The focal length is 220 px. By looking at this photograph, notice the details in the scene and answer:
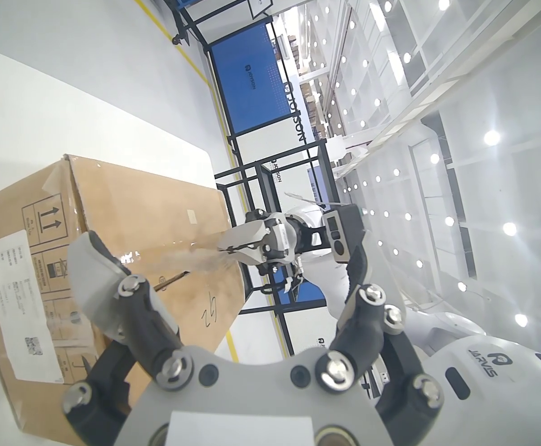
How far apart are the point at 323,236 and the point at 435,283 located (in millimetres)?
6349

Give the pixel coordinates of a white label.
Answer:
(16, 306)

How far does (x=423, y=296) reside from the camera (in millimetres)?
5117

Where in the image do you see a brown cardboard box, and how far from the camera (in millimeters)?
(151,207), 215 millimeters

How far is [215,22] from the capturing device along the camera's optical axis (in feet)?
8.857

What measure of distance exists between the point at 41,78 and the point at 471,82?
18.858 feet

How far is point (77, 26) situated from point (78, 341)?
1662 millimetres

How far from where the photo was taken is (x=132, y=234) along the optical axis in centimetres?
18.3

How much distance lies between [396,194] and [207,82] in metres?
4.864

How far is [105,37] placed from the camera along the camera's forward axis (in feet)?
3.782

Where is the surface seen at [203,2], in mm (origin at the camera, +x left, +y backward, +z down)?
(793, -2388, -2657)

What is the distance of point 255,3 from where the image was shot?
7.499 feet

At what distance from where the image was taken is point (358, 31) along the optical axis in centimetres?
456.2

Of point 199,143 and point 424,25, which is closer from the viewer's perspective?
point 199,143

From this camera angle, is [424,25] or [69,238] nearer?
[69,238]

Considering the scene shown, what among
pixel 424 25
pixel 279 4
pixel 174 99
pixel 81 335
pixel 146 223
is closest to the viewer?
pixel 81 335

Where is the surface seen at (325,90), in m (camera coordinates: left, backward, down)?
(-1.313, -5.128, -3.161)

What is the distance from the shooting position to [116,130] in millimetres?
386

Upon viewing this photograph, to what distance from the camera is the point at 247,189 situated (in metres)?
3.307
